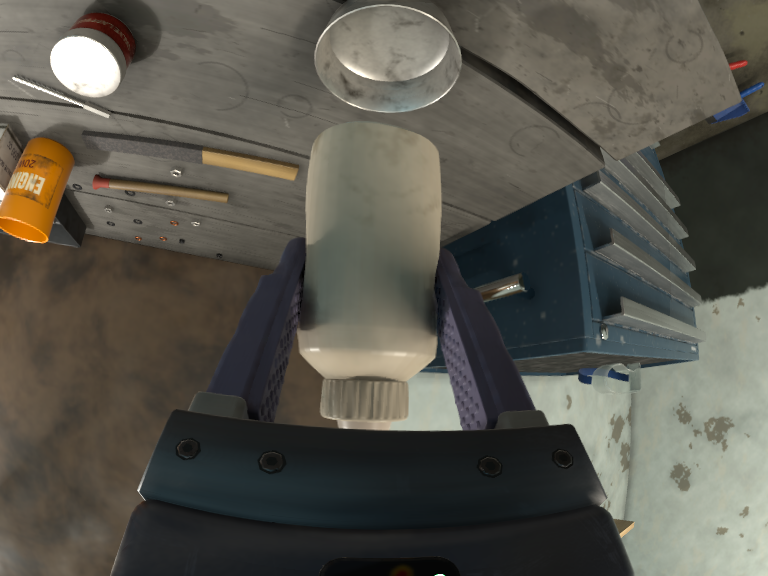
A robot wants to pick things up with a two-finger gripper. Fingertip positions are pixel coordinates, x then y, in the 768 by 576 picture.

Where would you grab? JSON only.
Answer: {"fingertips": [[186, 134], [186, 164]]}

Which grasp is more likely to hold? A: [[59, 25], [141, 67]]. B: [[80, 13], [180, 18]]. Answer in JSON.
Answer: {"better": "A", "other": "finger_hits_object"}

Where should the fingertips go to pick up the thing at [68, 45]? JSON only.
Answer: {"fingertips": [[58, 20], [139, 74]]}

